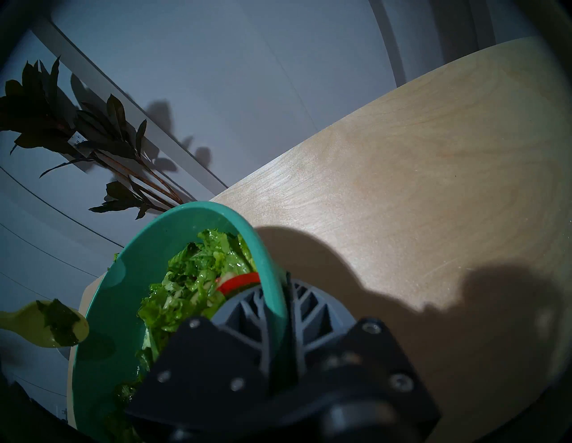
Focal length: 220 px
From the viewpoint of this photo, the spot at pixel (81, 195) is 1.46 meters away.
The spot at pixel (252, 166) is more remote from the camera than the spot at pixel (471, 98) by 1.42 meters.
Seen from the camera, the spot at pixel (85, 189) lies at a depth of 1.43 meters.
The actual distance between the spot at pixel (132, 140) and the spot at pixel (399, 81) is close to 1.63 meters.
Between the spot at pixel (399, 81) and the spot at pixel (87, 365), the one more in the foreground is the spot at pixel (87, 365).
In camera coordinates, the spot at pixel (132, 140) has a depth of 1.07 meters.
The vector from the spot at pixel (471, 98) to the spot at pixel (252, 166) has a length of 1.51 meters.
